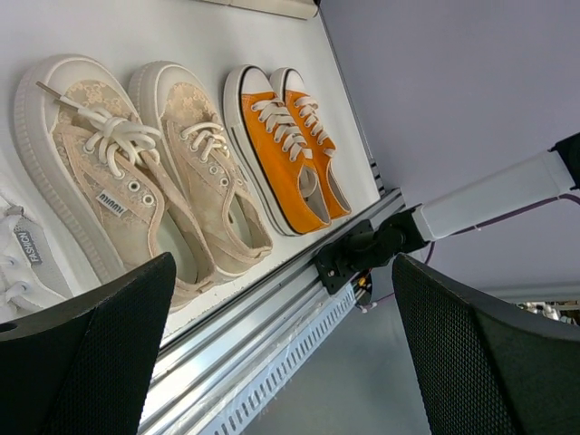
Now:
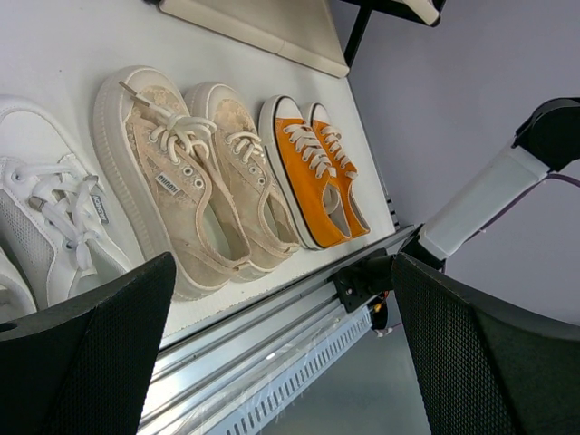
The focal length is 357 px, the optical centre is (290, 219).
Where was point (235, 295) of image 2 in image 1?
[207, 300]
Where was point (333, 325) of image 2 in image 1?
[315, 311]
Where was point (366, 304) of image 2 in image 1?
[350, 282]
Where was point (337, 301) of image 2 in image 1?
[319, 284]
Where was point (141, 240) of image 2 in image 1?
[93, 262]
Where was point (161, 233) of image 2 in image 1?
[113, 256]
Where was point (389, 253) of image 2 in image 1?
[373, 225]
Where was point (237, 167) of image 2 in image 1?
[196, 167]
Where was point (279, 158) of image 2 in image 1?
[248, 140]
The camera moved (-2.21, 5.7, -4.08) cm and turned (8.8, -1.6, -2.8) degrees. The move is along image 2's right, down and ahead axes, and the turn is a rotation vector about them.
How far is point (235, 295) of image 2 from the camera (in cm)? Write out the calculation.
Same point in image 1: (207, 300)
Lens distortion: small
Corrected for the turn = (207, 300) rotated by (-8.8, 1.6, 2.8) degrees = (208, 355)
Disparity in y = 355 - 295 = 60 px
Pixels from centre = 355 - 219 = 136 px
Depth = (focal length · move down - pixels from centre · move ahead) / disparity = (357 · 5.7 - 136 · (-4.08)) / 60 = (2034.9 - (-554.88)) / 60 = 2589.78 / 60 = 43.2 cm
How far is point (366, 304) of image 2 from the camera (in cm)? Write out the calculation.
Same point in image 1: (350, 282)
Lens distortion: small
Corrected for the turn = (350, 282) rotated by (-8.8, 1.6, 2.8) degrees = (358, 344)
Disparity in y = 344 - 304 = 40 px
Pixels from centre = 344 - 219 = 125 px
Depth = (focal length · move down - pixels from centre · move ahead) / disparity = (357 · 5.7 - 125 · (-4.08)) / 40 = (2034.9 - (-510)) / 40 = 2544.9 / 40 = 63.6 cm
